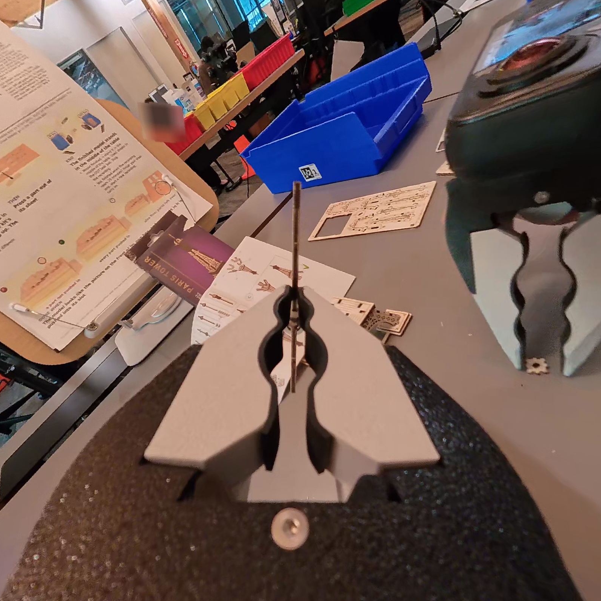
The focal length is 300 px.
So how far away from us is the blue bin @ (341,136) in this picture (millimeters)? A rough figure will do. 476
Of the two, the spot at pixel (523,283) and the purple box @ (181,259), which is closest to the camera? spot at pixel (523,283)
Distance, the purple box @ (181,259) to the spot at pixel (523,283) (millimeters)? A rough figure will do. 375
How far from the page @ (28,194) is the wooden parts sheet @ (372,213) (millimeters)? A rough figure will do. 451
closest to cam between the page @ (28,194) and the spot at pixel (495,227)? spot at pixel (495,227)
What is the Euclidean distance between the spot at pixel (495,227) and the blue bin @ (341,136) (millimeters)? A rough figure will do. 362
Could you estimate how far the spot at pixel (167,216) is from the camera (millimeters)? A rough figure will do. 438
